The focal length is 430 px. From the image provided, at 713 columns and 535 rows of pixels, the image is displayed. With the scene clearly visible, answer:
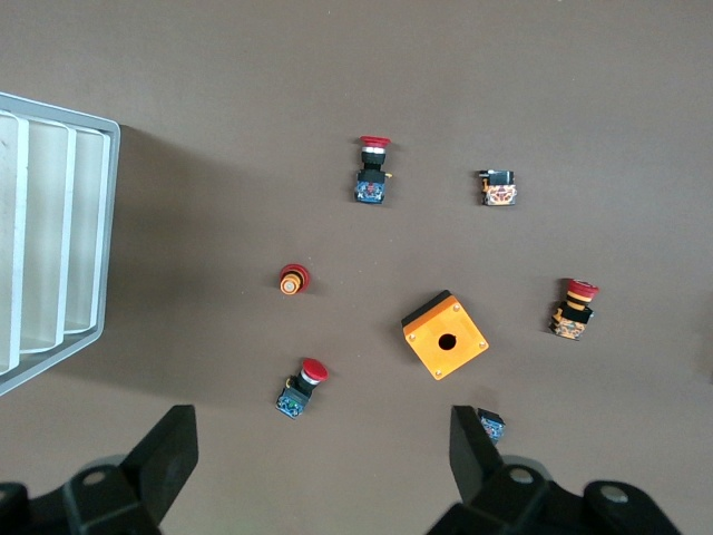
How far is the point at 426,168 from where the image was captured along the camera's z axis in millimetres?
544

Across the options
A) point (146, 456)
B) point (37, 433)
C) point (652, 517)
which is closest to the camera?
point (652, 517)

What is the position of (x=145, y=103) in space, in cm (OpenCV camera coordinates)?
(-26.4, -20.9, 52.9)

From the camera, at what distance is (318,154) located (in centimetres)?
54.1

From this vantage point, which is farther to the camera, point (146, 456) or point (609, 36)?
point (609, 36)

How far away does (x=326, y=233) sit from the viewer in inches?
22.08

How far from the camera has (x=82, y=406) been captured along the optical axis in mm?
612

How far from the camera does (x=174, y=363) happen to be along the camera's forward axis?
598mm

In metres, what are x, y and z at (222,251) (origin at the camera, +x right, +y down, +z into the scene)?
(-0.180, -0.028, 0.566)

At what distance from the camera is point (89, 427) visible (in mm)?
619

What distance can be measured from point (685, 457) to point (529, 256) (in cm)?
39.1

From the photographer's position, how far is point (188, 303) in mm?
581

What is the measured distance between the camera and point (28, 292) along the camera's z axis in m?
0.456

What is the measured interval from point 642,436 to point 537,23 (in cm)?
58.0

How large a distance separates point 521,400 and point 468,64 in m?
0.454

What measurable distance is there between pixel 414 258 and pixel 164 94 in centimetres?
37.3

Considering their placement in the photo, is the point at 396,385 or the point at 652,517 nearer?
the point at 652,517
